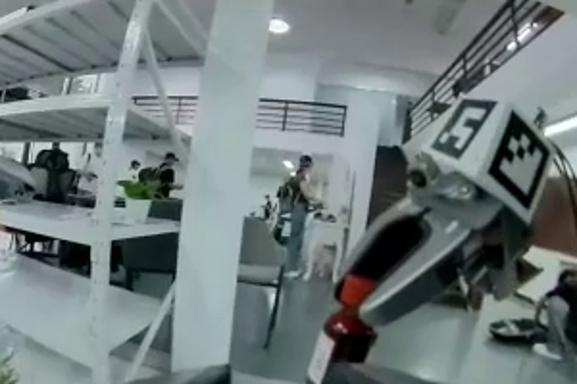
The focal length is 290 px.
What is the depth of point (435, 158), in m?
0.212
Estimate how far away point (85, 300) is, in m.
1.236
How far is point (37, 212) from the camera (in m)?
1.019
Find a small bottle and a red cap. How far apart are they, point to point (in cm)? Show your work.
Small bottle: at (347, 338), depth: about 20.0 cm
Red cap: at (354, 287), depth: about 22.4 cm
Difference in the image plane: about 3.5 cm
Depth difference = 22.4 - 20.0 = 2.4 cm
Distance = sqrt(difference in the image plane^2 + depth difference^2) = sqrt(3.5^2 + 2.4^2) = 4.2 cm
